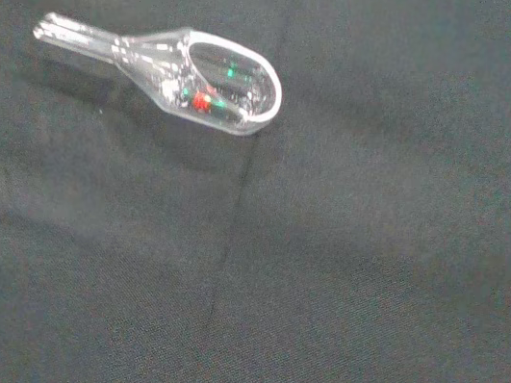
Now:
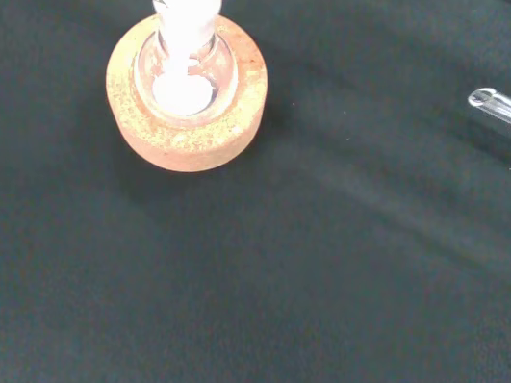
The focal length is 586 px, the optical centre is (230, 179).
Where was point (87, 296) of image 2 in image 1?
out of view
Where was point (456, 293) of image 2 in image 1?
[26, 271]
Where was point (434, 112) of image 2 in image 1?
[0, 54]
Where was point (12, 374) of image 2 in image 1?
out of view
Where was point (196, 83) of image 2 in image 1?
out of view
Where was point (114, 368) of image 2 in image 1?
out of view
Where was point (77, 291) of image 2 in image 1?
out of view
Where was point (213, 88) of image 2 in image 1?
out of view
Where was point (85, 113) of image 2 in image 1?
out of view
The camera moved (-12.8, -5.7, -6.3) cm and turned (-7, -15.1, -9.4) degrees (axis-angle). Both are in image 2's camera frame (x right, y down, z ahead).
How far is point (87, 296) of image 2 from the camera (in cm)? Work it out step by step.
Match in image 1: out of view, so can't triangulate
Estimated depth: about 28.0 cm
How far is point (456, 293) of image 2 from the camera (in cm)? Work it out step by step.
Match in image 1: (26, 271)
Lens distortion: small
With the camera's turn undone = (26, 271) rotated by (7, 15.1, 9.4) degrees = (183, 176)
Parallax in x = 183 - 456 = -273 px
Pixels from centre = 183 - 230 = -47 px
Depth = (focal length * move right - pixels from centre * move ahead) / parallax = (586 * (-12.8) - (-47) * (-6.3)) / (-273) = (-7500.8 - 296.1) / (-273) = -7796.9 / (-273) = 28.6 cm
